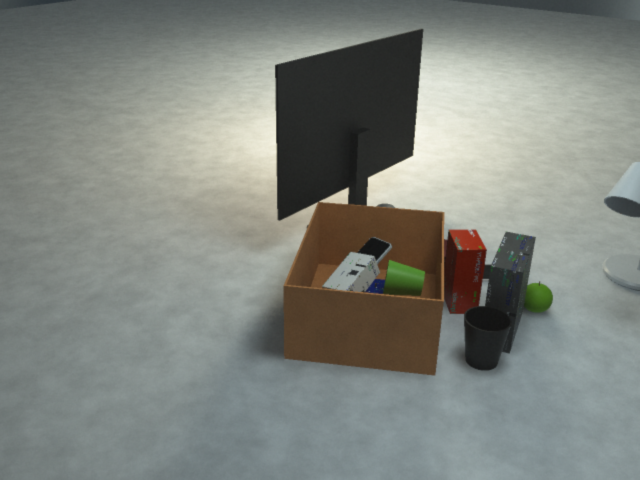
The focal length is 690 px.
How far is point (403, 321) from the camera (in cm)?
129.2
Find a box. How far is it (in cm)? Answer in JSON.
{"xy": [510, 279], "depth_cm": 133.2}
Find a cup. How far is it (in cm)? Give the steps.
Pixel: (483, 341)
Edges: (488, 306), (488, 369)
Size in pixels = 369 - 306 = 63 px
True size ~ 12.4 cm
Depth = focal length * true size / size in pixels = 690 * 12.4 / 63 = 135.8 cm
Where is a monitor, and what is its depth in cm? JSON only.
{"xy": [344, 119], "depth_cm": 174.5}
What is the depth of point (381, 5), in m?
5.647
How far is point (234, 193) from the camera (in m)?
2.120
